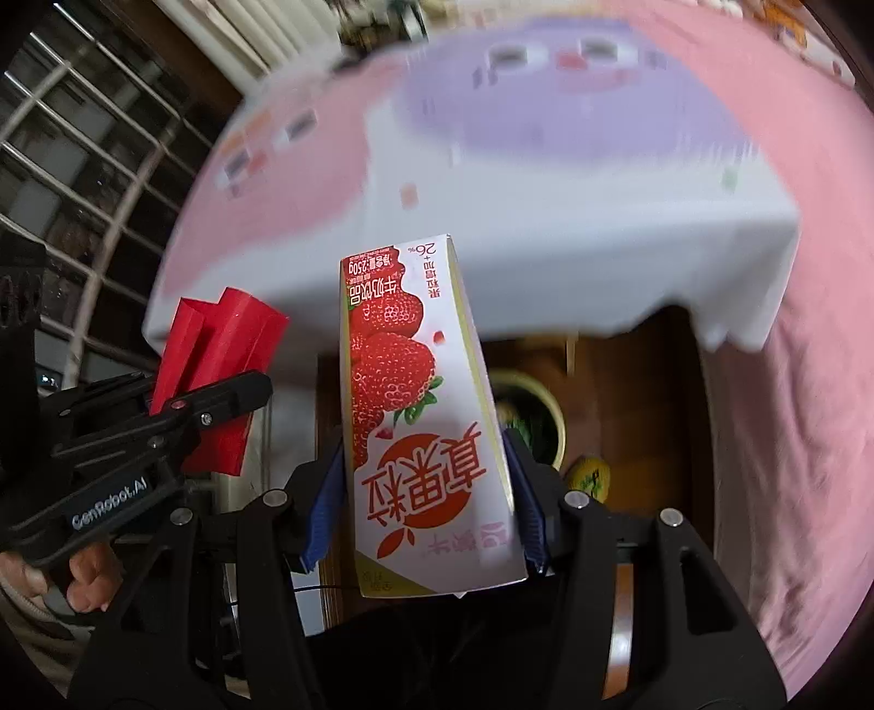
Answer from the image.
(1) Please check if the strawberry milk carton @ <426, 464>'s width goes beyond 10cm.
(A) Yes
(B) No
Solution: (B) No
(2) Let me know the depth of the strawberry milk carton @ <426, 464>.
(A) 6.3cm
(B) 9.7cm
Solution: (B) 9.7cm
